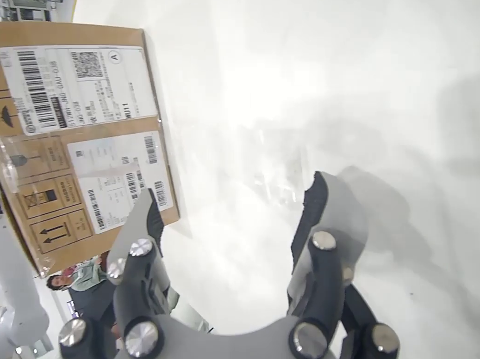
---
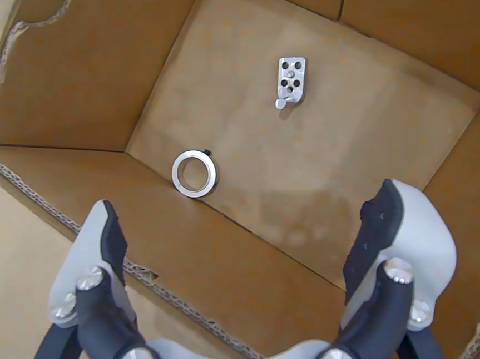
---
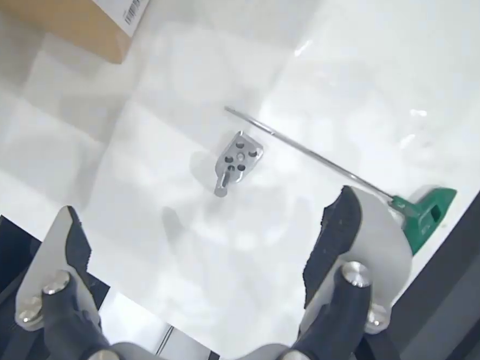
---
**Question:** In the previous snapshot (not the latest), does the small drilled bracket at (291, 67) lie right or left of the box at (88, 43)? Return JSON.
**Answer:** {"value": "right"}

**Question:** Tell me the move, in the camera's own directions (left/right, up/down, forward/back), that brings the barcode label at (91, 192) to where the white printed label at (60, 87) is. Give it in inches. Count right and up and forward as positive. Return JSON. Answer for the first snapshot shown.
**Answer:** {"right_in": -0.4, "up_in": 3.9, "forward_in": -1.3}

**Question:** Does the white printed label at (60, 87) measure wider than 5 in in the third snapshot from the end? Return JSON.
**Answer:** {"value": false}

